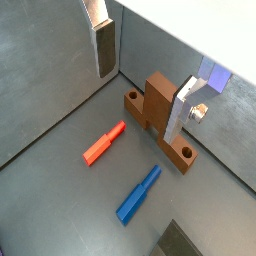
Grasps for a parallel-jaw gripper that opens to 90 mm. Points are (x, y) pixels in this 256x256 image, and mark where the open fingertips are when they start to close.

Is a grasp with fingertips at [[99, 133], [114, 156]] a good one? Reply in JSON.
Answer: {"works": true}

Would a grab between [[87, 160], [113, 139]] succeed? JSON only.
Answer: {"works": false, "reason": "too_narrow"}

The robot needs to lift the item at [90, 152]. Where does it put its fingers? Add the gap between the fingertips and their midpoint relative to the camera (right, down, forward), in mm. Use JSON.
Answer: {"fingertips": [[96, 135], [116, 154]], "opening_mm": 56, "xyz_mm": [-39, 24, 328]}

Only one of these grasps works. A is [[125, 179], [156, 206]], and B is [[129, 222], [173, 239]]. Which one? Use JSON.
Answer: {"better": "A", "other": "finger_hits_object"}

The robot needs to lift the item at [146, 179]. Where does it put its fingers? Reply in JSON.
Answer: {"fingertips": [[131, 182], [149, 205]]}

